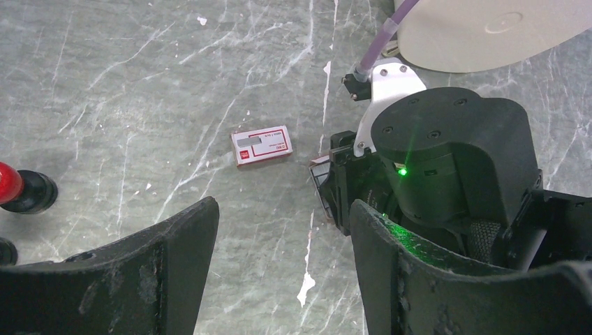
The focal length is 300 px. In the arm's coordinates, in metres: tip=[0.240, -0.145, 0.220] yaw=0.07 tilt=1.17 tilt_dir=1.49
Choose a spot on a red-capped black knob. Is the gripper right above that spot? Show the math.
Red-capped black knob: pixel (21, 188)
Spot straight below the gripper: (229, 229)
Error right in the picture: about -0.187 m
Error up in the picture: about 0.028 m
Picture right, in the arm's axes = (cos(yaw), sin(yaw)) = (cos(0.07), sin(0.07)) = (0.998, 0.070)
Picture up, in the arm's axes = (-sin(yaw), cos(yaw)) = (-0.070, 0.998)
Move = error right * picture right + error up * picture up = -0.187 * (0.998, 0.070) + 0.028 * (-0.070, 0.998) = (-0.189, 0.015) m
Goal = tip + move = (0.240, -0.145) + (-0.189, 0.015) = (0.051, -0.130) m
Distance to move = sqrt((-0.189)^2 + 0.015^2) = 0.190 m
Lined up (within 0.02 m)? 0.190 >= 0.02, so no
